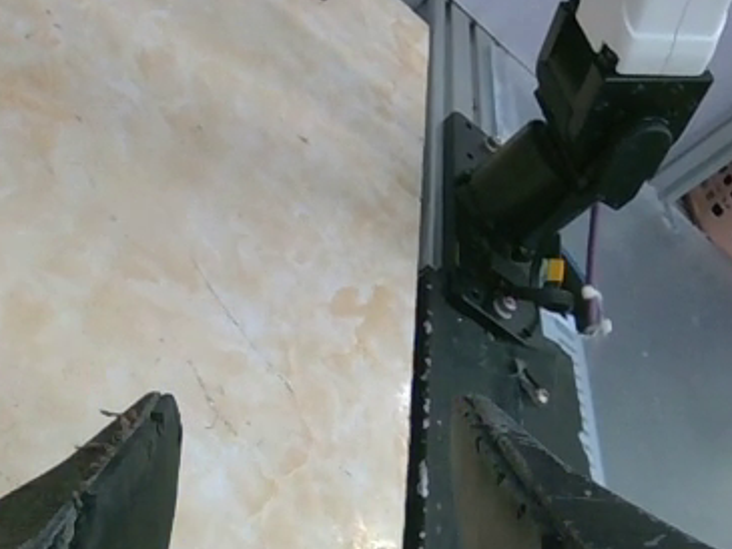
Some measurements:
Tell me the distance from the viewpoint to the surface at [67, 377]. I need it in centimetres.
Close to 27.2 centimetres.

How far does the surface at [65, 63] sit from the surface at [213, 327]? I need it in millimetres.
My estimate is 134 millimetres.

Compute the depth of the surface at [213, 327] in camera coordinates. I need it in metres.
Maybe 0.334 metres.

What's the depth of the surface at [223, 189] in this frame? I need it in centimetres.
Approximately 39.1 centimetres.

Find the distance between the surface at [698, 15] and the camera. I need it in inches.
I'd estimate 16.7 inches.

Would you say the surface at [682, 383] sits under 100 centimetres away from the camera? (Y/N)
Y

